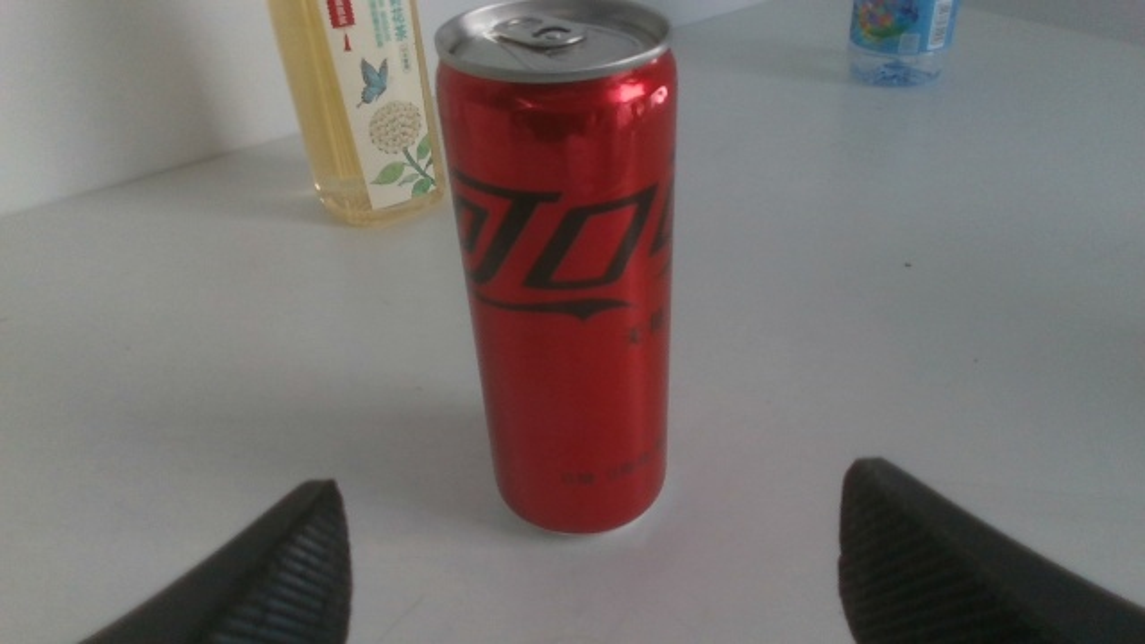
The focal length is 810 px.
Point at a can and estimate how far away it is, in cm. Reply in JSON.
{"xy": [559, 68], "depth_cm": 16.1}
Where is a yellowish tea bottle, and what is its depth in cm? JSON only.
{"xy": [351, 52], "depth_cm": 37.1}
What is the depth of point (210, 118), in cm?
50.4
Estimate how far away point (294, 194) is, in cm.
45.9
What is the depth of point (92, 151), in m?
0.476
